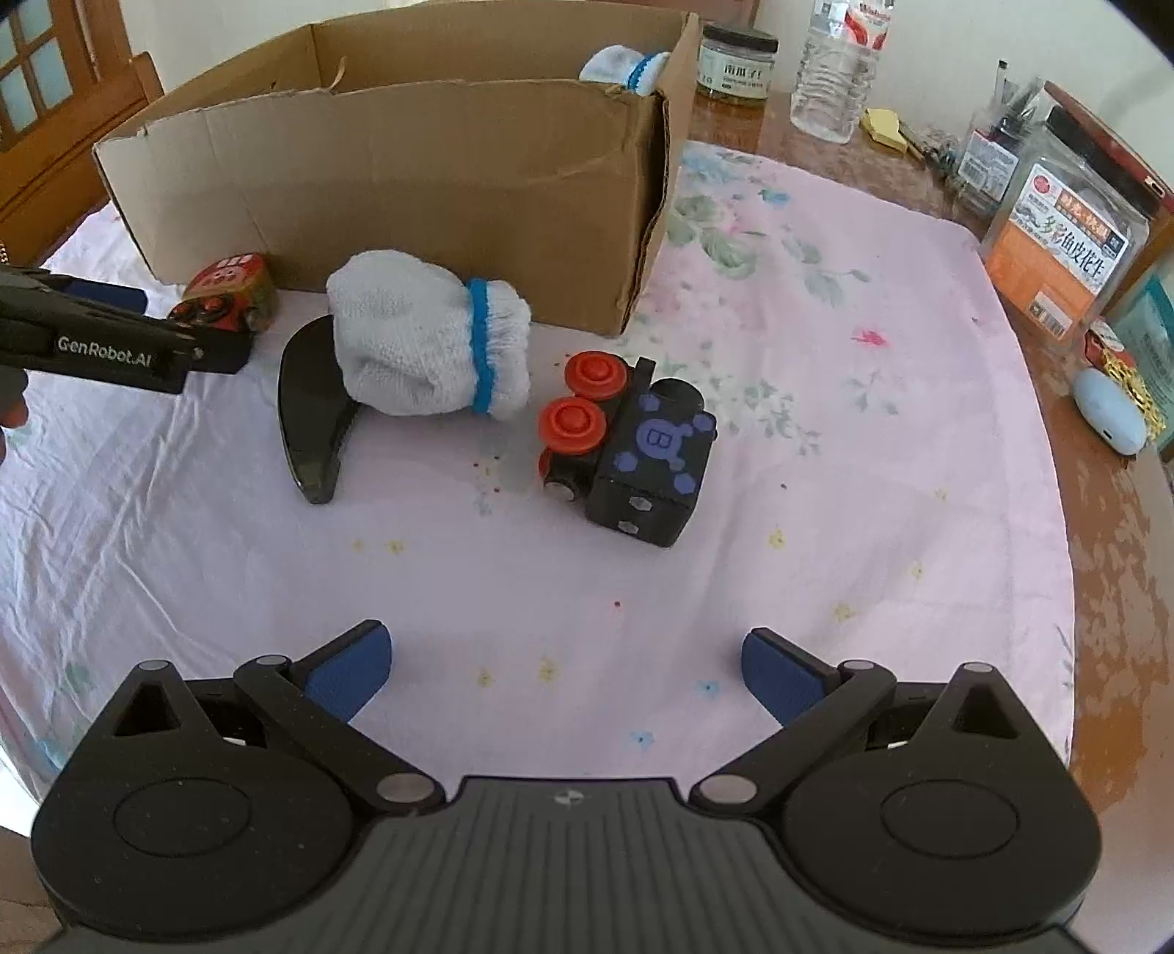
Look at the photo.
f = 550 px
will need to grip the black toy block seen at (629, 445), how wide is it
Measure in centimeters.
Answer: 4.8
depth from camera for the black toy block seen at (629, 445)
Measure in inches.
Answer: 6.0
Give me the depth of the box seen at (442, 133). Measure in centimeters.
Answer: 14.2
